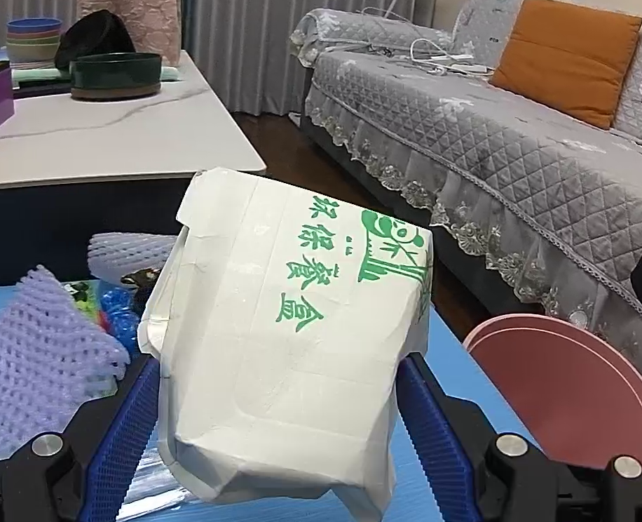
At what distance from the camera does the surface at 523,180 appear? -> ~71.2 cm
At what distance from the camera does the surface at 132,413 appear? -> ~8.7 cm
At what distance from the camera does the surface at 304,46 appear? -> ~157.9 cm
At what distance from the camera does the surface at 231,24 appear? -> ~188.0 cm
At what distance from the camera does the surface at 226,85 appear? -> ~204.6 cm
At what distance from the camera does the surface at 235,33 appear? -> ~191.2 cm
